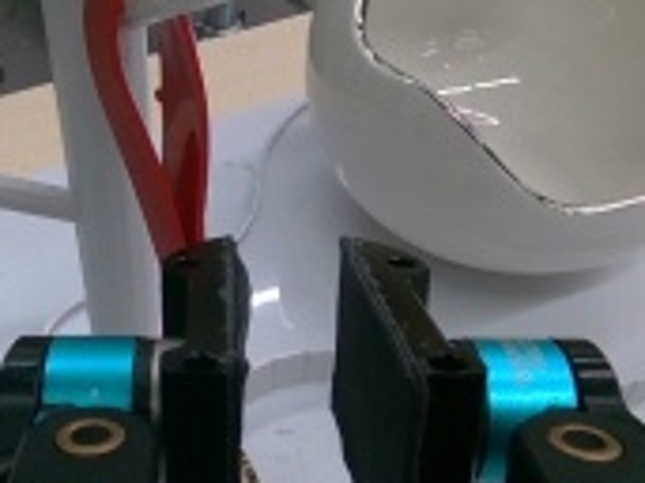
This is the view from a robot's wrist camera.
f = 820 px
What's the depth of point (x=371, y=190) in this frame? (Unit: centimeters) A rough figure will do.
26 centimetres
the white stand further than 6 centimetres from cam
yep
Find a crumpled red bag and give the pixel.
I'd need a view that shows the crumpled red bag, and this one doesn't.
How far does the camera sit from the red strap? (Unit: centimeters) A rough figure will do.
15 centimetres
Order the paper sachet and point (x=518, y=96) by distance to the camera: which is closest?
I'd need a view that shows the paper sachet, and this one doesn't.
